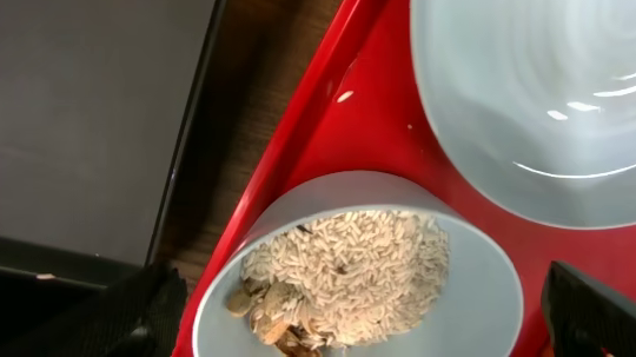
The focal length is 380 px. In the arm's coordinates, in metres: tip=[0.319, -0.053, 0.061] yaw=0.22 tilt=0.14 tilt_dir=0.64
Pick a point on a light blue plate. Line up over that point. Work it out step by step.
Light blue plate: at (575, 64)
Where the gripper would land: (345, 200)
Gap right in the picture: about 0.097 m
Gap up in the picture: about 0.040 m
Picture right, in the arm's axes = (cos(yaw), sin(yaw)) = (cos(0.22), sin(0.22)) = (0.976, 0.218)
Picture up, in the arm's axes = (-sin(yaw), cos(yaw)) = (-0.218, 0.976)
Move = gap right * picture right + gap up * picture up = 0.097 * (0.976, 0.218) + 0.040 * (-0.218, 0.976) = (0.086, 0.060) m
Goal = tip + move = (0.319, -0.053) + (0.086, 0.060) = (0.405, 0.007) m
Length of the move = sqrt(0.086^2 + 0.060^2) = 0.105 m
Lined up before moving (within 0.02 m)? 0.105 >= 0.02, so no
